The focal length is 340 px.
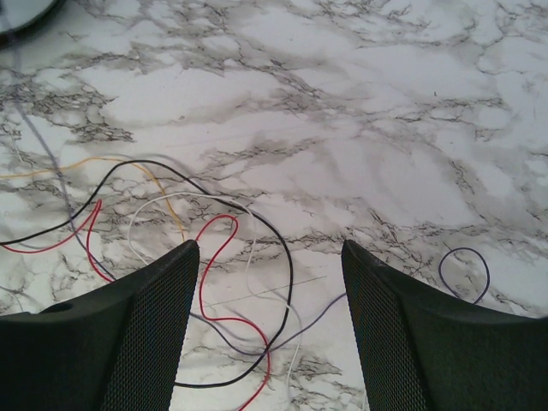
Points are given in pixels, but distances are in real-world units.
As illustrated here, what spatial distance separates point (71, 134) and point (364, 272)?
1.181 feet

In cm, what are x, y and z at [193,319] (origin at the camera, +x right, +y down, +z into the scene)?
(-7.6, 10.5, 31.3)

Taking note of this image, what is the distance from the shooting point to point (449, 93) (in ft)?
1.217

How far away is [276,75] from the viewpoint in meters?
0.374

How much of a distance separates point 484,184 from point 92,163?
16.06 inches

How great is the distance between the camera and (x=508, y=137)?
36.0 centimetres

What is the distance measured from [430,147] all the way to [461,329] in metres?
0.339

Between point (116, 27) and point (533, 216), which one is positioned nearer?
point (533, 216)

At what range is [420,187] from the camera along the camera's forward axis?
34.5cm

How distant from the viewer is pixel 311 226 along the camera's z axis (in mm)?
334

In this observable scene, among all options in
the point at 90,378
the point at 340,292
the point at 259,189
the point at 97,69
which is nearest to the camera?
the point at 90,378

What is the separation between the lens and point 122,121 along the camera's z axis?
359 millimetres

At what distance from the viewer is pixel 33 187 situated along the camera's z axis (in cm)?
34.1

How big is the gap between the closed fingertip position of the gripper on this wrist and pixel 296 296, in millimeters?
184

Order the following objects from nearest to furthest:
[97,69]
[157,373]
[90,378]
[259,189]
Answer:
[90,378] < [157,373] < [259,189] < [97,69]

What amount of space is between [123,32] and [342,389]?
44.4cm

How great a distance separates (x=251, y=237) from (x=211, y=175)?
0.251ft

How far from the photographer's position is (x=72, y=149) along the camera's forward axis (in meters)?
0.351

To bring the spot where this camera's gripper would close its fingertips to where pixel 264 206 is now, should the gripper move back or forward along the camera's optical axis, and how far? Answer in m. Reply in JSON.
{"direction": "forward", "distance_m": 0.190}

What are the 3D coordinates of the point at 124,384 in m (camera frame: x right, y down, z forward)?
(-0.035, 0.041, 0.076)

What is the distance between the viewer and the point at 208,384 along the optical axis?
0.300 m

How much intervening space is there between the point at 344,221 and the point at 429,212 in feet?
0.287

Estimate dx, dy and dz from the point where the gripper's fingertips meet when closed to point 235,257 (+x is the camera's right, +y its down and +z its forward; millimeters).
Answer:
(-33, 31, 178)

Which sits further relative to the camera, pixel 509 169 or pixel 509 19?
pixel 509 19

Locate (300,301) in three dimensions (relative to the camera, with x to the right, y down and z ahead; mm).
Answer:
(24, 89, 317)

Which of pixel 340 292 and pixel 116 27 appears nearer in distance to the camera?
pixel 340 292

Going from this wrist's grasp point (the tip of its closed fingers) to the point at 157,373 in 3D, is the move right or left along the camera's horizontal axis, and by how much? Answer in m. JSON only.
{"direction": "left", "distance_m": 0.029}
